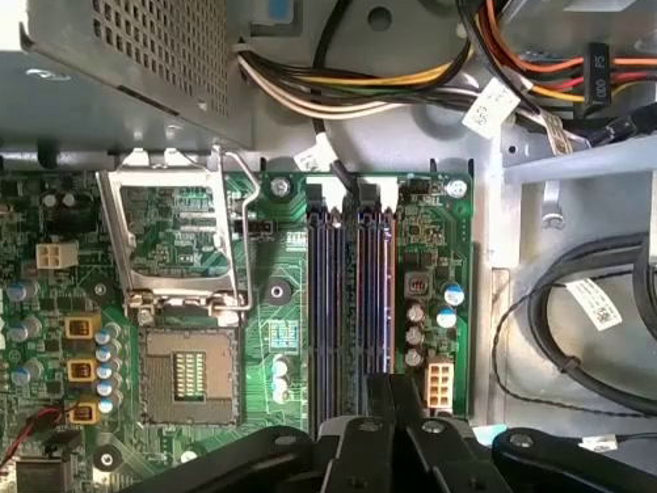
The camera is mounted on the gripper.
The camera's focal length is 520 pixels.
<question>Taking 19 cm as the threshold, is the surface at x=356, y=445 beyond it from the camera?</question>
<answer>No.</answer>
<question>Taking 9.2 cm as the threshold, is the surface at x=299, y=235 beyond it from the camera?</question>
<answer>Yes.</answer>
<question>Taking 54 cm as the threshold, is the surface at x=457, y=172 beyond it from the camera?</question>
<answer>No.</answer>
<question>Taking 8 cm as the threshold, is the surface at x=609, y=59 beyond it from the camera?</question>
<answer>Yes.</answer>
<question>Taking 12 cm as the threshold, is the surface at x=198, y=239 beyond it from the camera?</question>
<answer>Yes.</answer>
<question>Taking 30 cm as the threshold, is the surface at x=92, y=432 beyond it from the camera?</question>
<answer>No.</answer>
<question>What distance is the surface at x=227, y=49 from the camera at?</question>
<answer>The camera is 18.2 cm from the surface at x=227, y=49.</answer>
